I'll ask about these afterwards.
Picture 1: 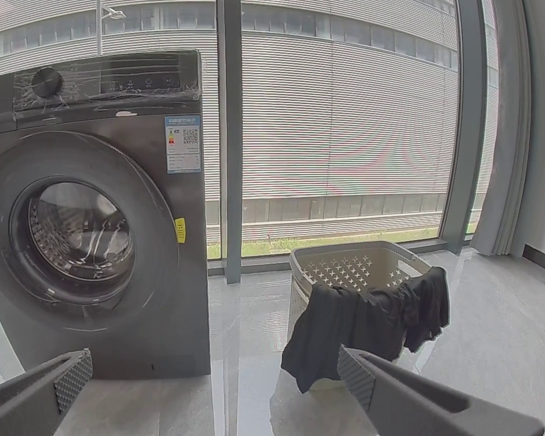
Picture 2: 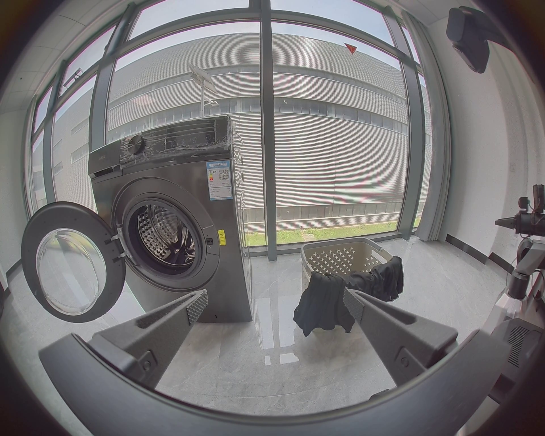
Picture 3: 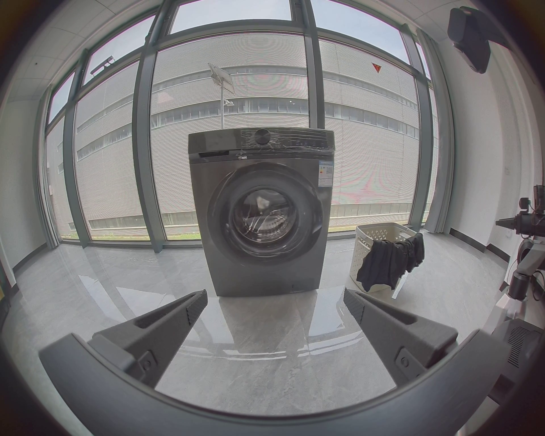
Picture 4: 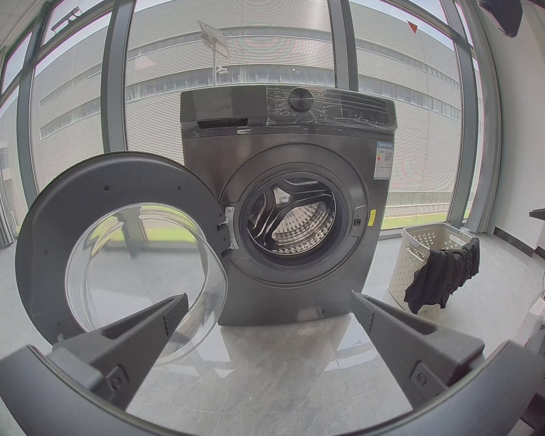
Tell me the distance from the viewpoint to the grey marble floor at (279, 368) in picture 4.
I'd say 19.6 inches.
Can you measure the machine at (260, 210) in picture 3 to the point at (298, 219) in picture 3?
About 6.6 inches.
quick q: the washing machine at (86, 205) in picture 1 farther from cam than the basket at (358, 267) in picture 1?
No.
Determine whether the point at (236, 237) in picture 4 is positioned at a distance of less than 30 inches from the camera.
Yes.
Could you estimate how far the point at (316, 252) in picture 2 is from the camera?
Maybe 26.1 inches.
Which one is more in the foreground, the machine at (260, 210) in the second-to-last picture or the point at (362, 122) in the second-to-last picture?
Pretty sure it's the machine at (260, 210) in the second-to-last picture.
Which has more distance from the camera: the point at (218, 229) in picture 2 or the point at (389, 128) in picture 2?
That would be the point at (389, 128) in picture 2.
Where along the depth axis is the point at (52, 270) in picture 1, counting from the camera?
Roughly 19.5 inches from the viewpoint.
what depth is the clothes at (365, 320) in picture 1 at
About 22.5 inches from the camera.
